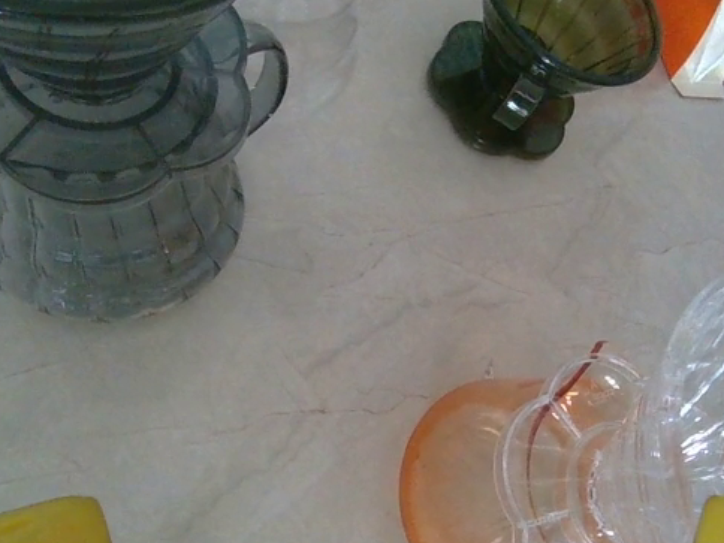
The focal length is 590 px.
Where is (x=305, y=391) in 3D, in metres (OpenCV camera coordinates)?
(-0.025, 0.054, 0.264)

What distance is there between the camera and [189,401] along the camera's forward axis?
0.247 metres

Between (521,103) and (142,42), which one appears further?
(521,103)

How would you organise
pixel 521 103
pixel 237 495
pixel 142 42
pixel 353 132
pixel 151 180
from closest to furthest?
pixel 142 42, pixel 151 180, pixel 237 495, pixel 521 103, pixel 353 132

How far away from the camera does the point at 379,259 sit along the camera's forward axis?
0.985 ft

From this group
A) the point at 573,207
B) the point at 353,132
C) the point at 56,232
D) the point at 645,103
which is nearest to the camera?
the point at 56,232

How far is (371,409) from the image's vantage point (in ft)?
0.882

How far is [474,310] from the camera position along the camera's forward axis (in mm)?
306

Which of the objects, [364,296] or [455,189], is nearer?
[364,296]

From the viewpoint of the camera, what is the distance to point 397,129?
1.102ft

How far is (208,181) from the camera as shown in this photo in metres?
0.223

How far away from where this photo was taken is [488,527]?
0.863 feet

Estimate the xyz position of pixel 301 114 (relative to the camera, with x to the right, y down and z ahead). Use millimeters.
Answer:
(-32, -83, 320)

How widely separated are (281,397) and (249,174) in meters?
0.112

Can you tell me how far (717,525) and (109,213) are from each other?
18.4 cm

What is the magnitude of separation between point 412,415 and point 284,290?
84 millimetres

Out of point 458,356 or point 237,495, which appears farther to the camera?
point 458,356

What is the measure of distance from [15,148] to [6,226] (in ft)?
0.166

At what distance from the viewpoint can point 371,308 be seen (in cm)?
28.8

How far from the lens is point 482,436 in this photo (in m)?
0.279

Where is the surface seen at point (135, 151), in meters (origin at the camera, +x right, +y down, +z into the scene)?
(-0.065, -0.034, 0.176)

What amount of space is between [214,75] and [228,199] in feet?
0.205

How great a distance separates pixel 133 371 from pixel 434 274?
5.94 inches
